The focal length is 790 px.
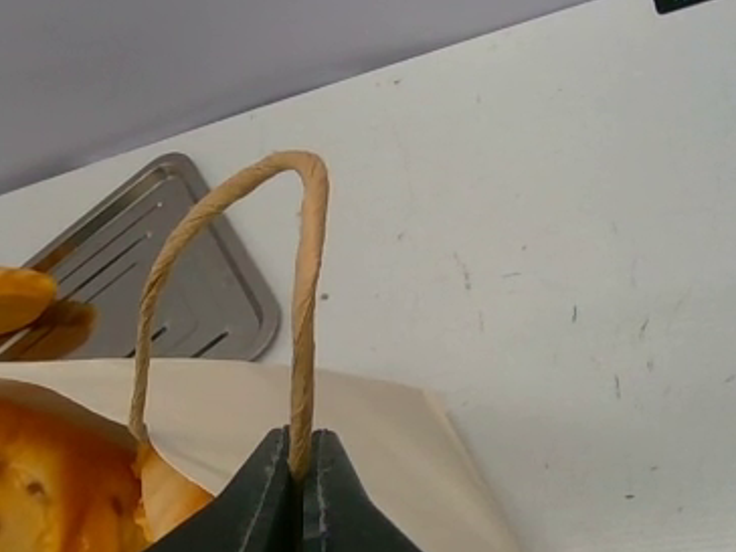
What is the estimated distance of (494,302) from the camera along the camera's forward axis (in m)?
0.556

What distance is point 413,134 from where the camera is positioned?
0.660m

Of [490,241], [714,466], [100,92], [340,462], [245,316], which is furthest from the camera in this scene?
[100,92]

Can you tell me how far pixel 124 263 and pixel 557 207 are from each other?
385 mm

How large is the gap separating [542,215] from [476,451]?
17.8 centimetres

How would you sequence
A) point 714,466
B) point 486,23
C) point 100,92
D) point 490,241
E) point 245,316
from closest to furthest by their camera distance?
point 714,466
point 490,241
point 245,316
point 486,23
point 100,92

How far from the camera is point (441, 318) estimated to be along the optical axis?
56.5 cm

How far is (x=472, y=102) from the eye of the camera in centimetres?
65.2

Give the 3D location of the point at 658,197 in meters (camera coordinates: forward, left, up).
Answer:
(0.548, -0.195, 0.052)

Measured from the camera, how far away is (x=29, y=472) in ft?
1.020

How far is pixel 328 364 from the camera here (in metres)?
0.581

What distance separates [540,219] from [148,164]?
0.384 metres

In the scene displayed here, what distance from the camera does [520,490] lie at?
484 mm

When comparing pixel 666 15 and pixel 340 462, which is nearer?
pixel 340 462

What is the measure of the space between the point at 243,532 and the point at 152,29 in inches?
25.51

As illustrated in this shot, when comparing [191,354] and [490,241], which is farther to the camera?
[191,354]

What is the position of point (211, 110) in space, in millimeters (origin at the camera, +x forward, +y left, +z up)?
(754, 147, 154)

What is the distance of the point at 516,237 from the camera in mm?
574

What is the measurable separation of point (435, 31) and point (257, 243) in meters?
0.229

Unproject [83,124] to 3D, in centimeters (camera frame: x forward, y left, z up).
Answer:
(76.3, 27.2, 14.4)

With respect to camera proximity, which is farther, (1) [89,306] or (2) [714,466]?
(1) [89,306]

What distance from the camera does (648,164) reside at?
0.564 meters

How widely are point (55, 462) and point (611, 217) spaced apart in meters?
0.396
